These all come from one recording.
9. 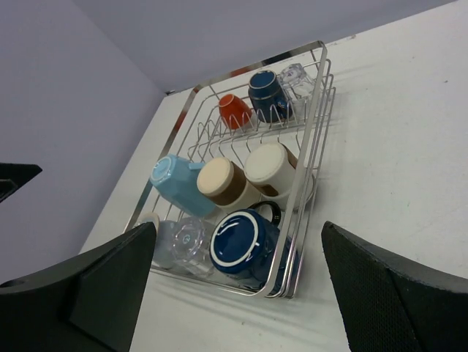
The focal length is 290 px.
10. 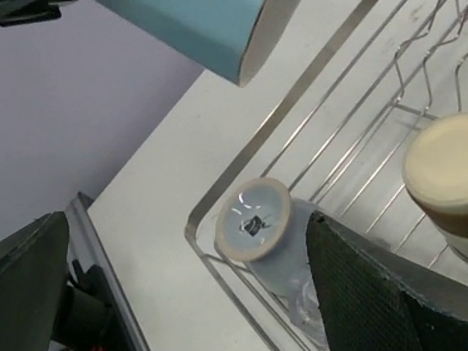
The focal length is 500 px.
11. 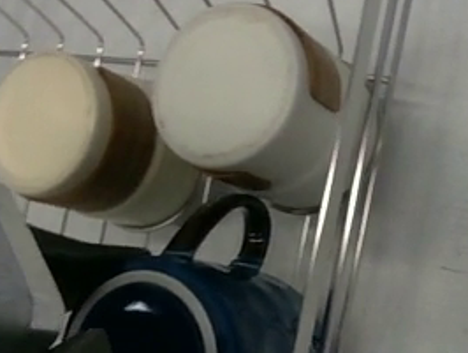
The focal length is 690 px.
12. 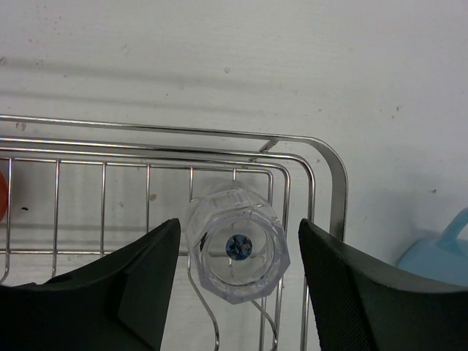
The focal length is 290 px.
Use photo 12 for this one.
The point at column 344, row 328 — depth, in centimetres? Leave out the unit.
7.4
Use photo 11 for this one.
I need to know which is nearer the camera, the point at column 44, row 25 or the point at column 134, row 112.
point at column 134, row 112
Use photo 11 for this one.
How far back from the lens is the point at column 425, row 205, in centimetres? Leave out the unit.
32.8
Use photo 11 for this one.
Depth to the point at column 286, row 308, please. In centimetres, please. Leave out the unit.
28.9
